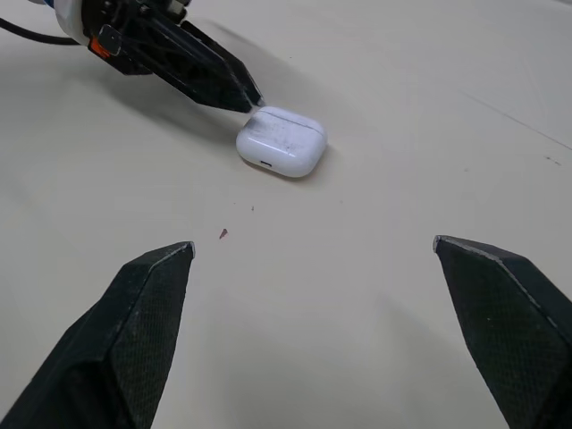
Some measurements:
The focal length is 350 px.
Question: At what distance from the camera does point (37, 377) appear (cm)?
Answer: 5 cm

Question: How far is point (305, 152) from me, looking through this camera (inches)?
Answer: 9 in

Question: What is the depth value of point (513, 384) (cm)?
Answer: 7 cm

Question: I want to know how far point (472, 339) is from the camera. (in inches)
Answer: 3 in

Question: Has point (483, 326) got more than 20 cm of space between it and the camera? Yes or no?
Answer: No

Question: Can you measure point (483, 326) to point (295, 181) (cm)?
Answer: 17 cm

